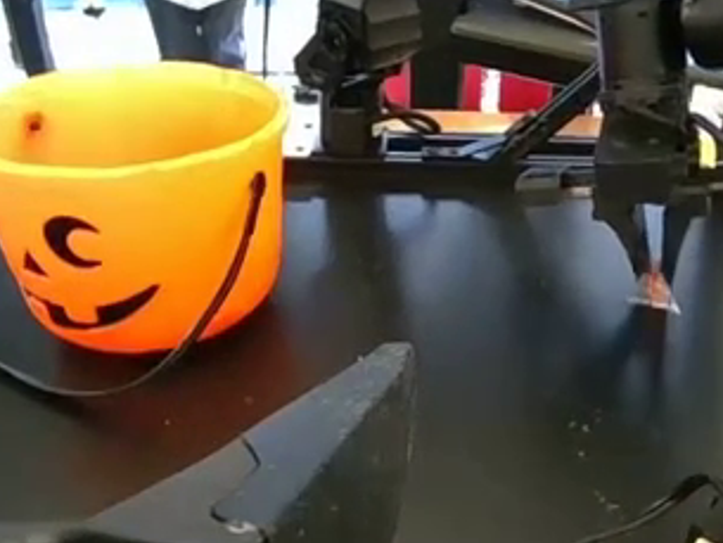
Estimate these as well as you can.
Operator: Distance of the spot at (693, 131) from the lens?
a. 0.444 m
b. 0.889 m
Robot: a
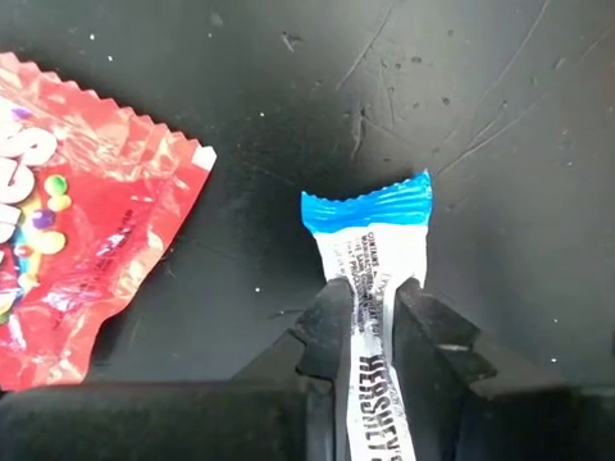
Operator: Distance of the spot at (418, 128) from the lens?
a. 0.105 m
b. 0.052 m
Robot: a
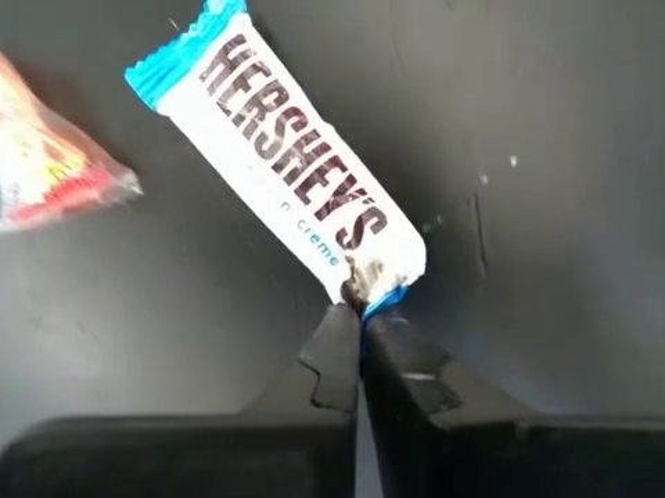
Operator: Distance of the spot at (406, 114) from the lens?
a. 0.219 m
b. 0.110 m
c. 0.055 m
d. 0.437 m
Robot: b
